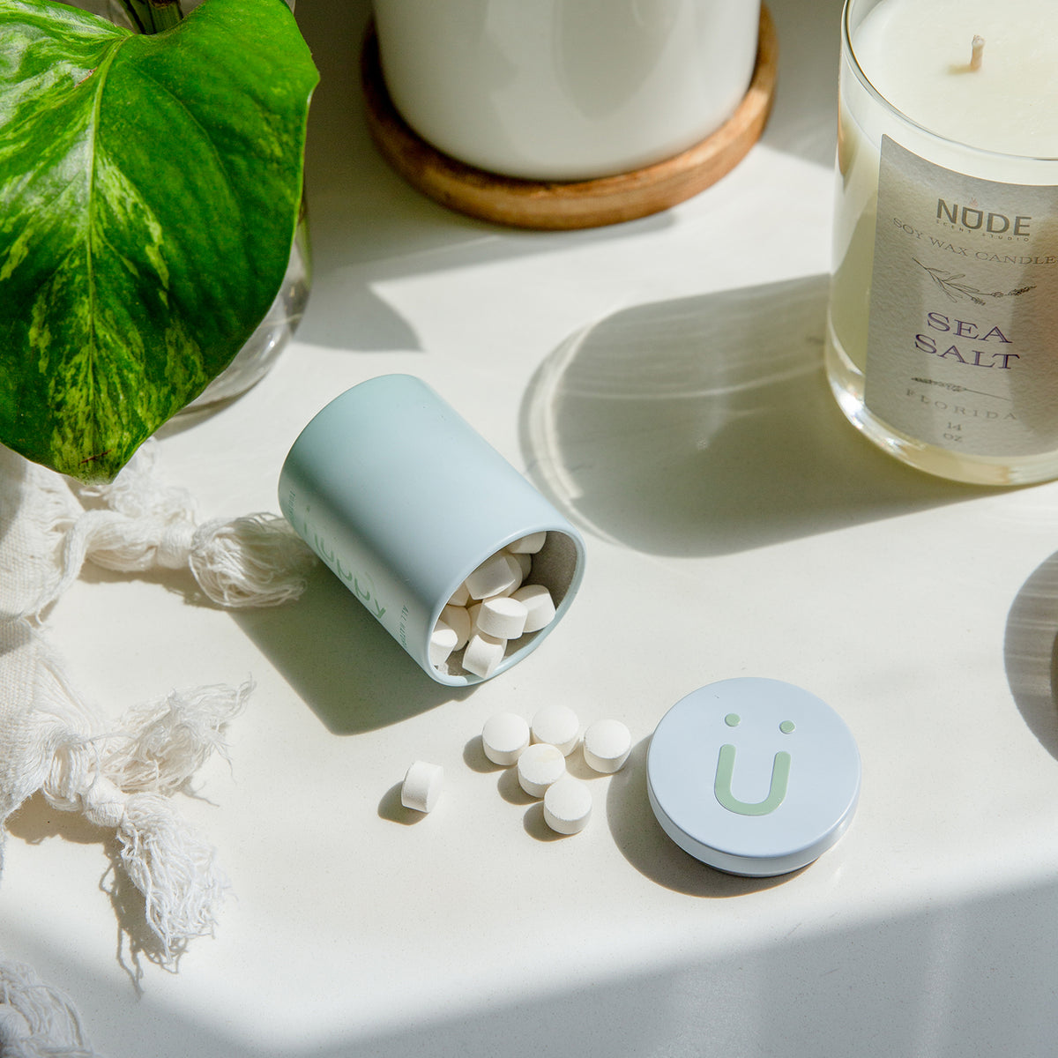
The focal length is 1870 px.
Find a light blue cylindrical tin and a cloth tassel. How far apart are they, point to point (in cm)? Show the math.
Light blue cylindrical tin: at (417, 512), depth ≈ 41.2 cm
Cloth tassel: at (197, 549), depth ≈ 44.8 cm
Offset across the image ≈ 5.5 cm
Depth offset = 44.8 - 41.2 = 3.6 cm
Total distance = sqrt(offset across the image^2 + depth offset^2) = sqrt(5.5^2 + 3.6^2) = 6.6 cm
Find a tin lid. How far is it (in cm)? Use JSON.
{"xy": [752, 777], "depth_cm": 40.6}
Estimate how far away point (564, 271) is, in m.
0.504
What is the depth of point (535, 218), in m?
0.506
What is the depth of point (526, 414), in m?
0.477
